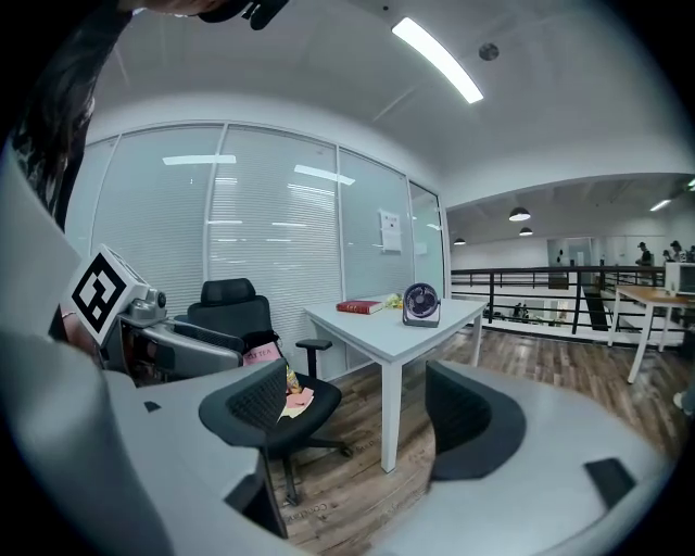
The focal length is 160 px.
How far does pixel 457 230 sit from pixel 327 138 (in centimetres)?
400.3

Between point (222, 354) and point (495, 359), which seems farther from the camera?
point (495, 359)

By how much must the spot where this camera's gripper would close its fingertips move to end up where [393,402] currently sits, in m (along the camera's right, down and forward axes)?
(0.167, 0.392, 0.413)

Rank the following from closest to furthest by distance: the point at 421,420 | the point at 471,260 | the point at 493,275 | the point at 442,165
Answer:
1. the point at 421,420
2. the point at 493,275
3. the point at 442,165
4. the point at 471,260

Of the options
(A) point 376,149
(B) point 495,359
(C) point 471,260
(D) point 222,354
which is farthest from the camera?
(C) point 471,260

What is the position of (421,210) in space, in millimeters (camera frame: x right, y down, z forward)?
(1147, -1168, 2384)

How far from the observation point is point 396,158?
6.604 feet

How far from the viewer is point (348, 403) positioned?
1.157 meters

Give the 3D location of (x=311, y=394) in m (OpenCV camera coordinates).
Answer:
(-0.178, 0.508, 0.648)

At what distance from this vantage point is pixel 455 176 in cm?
239.7

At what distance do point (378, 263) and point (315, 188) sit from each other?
1.006 m

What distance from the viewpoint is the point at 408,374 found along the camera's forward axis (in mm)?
1523

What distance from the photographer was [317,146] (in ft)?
4.495

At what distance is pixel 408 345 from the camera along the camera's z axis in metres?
0.517

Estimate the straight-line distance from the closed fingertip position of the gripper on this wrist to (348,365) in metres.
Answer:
1.750

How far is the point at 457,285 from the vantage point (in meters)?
3.336

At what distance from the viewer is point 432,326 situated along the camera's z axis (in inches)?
26.55

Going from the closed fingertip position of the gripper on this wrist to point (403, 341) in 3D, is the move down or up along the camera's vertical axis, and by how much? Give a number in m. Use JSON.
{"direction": "down", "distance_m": 0.161}

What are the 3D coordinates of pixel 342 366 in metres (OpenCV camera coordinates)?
(-0.082, 0.879, 1.607)

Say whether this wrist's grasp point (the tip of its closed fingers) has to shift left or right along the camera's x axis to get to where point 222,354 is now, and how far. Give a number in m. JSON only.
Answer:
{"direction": "left", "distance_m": 0.107}

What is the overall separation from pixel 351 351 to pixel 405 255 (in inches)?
53.11

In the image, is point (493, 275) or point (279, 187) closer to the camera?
point (279, 187)

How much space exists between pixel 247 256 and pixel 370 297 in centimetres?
122.4

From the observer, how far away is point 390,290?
1.903 metres

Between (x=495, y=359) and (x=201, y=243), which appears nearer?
(x=201, y=243)

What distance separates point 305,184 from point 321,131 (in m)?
0.756

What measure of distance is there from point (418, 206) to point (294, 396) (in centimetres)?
274.2
